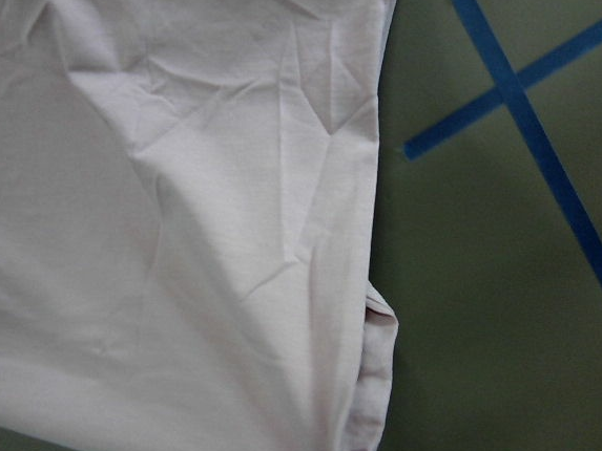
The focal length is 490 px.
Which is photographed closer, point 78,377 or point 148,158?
point 148,158

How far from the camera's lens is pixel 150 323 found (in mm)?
268

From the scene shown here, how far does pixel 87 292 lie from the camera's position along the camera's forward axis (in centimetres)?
27.1

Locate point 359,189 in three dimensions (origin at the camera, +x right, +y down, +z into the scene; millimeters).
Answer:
(30, -18, 245)

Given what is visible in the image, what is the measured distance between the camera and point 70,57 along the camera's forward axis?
242 millimetres

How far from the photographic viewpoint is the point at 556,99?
0.243m

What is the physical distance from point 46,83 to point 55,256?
0.306ft

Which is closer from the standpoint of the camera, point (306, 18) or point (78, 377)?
point (306, 18)

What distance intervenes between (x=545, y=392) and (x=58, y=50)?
32.1 cm

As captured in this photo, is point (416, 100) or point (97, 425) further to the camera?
point (97, 425)

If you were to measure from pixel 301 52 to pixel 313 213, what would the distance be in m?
0.080

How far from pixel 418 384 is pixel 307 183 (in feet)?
0.441

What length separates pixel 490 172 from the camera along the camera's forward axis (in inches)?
9.92

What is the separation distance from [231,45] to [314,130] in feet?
0.193

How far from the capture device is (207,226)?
0.247m

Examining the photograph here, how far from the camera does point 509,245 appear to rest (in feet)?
0.854

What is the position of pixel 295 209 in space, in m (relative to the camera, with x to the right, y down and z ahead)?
(-0.003, -0.008, 0.248)

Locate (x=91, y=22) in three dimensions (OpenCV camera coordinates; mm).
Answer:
(-103, -101, 239)

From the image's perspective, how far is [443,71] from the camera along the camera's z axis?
0.242 m

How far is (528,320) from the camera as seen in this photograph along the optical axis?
0.269 metres

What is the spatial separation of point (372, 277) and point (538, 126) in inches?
4.49
